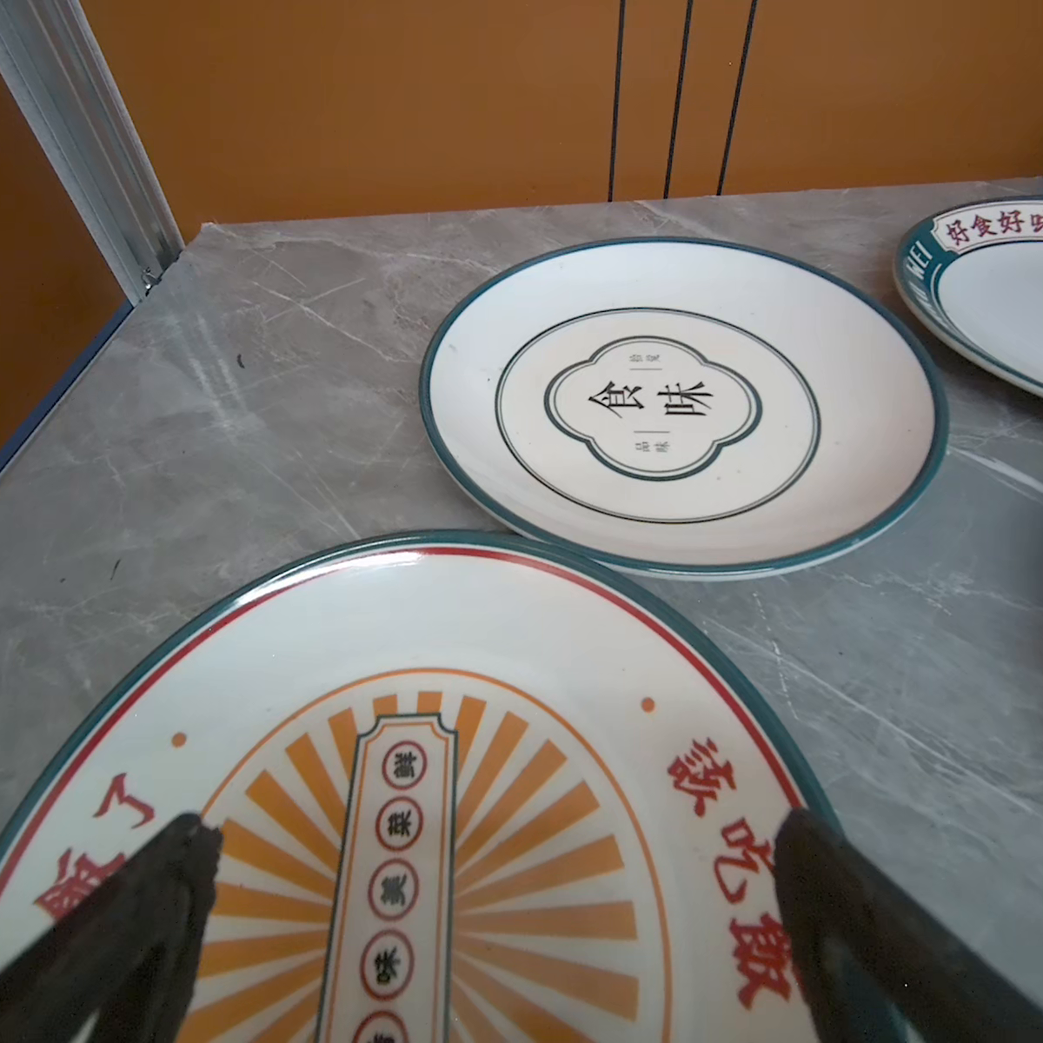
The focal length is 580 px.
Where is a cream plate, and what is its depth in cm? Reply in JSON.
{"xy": [494, 776], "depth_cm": 16.2}
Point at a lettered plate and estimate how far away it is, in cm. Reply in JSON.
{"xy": [686, 410], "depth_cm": 24.9}
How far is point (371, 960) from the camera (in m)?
0.138
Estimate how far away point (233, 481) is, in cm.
25.0
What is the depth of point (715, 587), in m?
0.200
